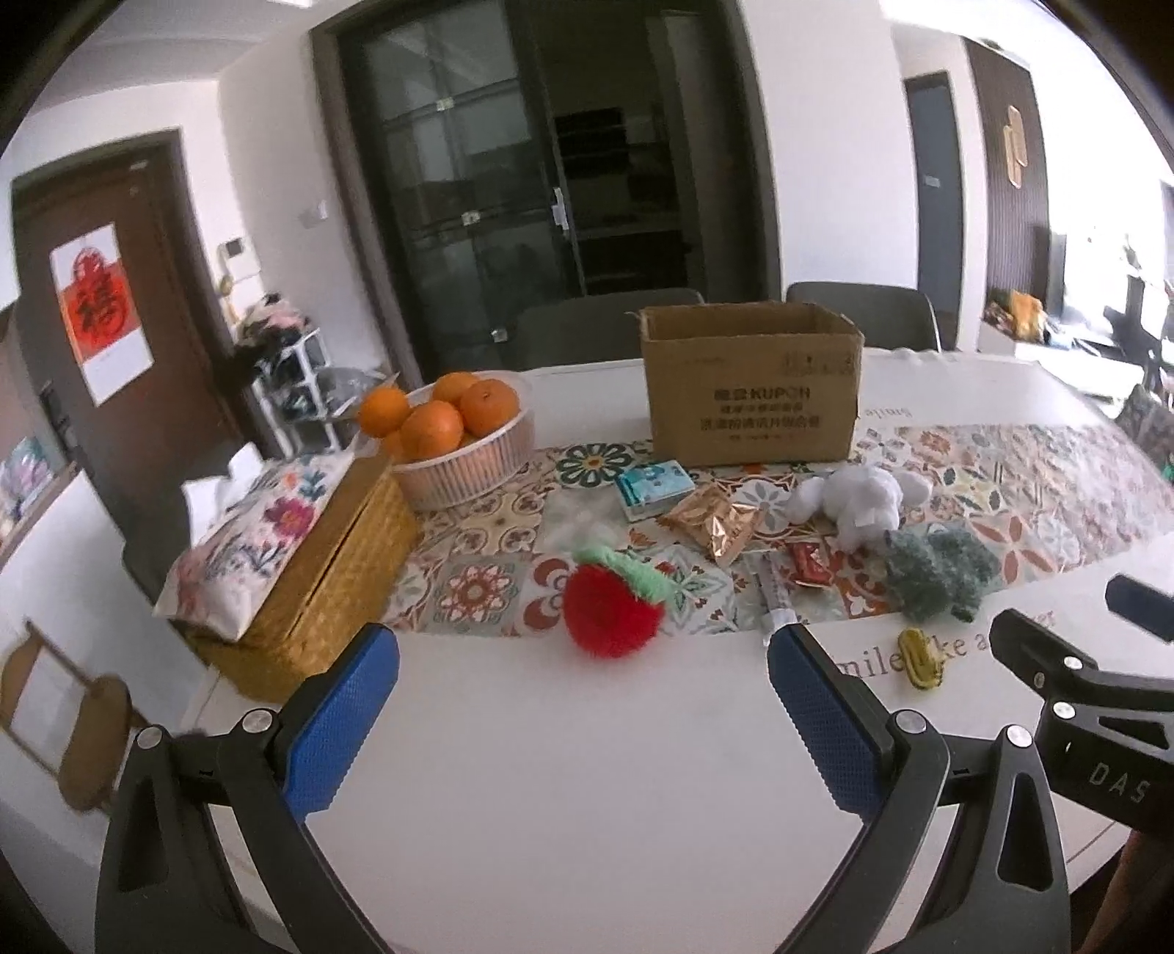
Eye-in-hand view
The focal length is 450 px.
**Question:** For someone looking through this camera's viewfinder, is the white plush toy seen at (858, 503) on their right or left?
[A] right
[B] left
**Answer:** A

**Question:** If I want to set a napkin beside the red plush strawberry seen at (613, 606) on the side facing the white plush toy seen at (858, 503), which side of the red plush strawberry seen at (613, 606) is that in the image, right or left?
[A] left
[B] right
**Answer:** B

